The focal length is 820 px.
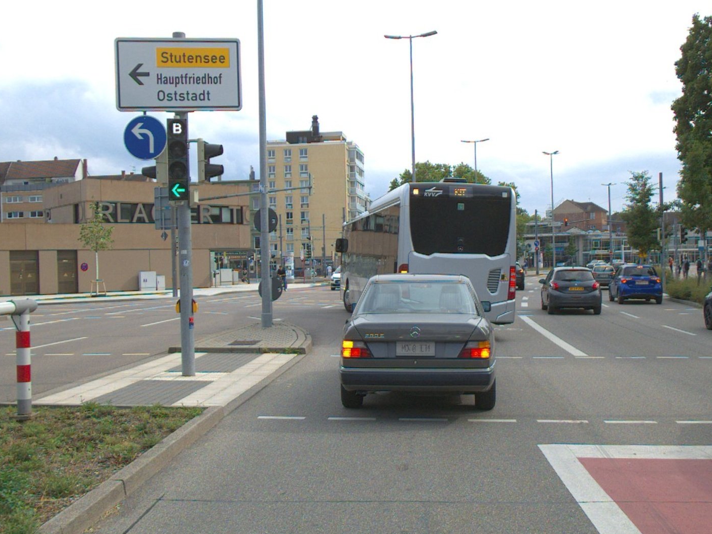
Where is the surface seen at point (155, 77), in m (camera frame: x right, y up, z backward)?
(-2.75, 2.48, -11.40)

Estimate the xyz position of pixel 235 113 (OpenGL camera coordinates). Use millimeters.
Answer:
(-1993, 2412, -13634)

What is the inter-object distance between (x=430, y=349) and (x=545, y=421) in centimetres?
144

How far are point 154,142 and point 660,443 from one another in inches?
301

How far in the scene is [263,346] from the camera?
14901mm

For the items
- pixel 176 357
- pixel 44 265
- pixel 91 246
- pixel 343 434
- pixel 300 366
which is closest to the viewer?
pixel 343 434

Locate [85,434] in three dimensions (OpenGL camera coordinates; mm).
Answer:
(-2404, -1424, -7413)

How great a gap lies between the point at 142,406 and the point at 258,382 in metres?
2.22

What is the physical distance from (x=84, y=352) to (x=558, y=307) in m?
15.3

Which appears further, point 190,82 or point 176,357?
point 176,357

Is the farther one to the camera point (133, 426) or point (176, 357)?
point (176, 357)

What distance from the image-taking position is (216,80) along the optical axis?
37.6 ft

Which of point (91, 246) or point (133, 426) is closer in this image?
point (133, 426)

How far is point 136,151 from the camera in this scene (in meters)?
11.4

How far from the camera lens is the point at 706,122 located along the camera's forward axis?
46.9 m

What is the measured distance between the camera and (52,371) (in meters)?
12.7

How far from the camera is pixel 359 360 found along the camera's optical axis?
25.9ft

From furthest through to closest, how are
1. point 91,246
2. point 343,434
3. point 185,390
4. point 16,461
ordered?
point 91,246, point 185,390, point 343,434, point 16,461

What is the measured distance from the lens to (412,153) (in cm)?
3991

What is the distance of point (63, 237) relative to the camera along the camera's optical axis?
56.2 metres

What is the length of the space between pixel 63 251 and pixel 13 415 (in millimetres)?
50935

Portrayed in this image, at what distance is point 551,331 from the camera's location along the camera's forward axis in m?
19.4

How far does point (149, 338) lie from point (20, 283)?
132ft
